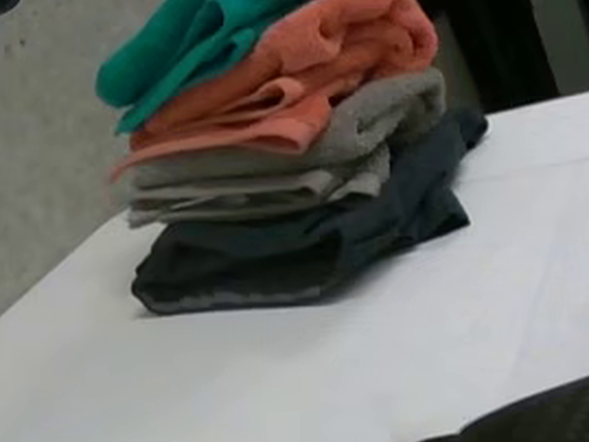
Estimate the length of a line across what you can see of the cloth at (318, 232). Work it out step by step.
True size ≈ 24.4 cm
Edges: (142, 303), (451, 179)
Size in pixels = √((451 − 142)² + (303 − 179)²) = 333 px
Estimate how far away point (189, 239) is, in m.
0.596
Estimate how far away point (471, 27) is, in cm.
193.5
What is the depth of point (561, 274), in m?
0.477
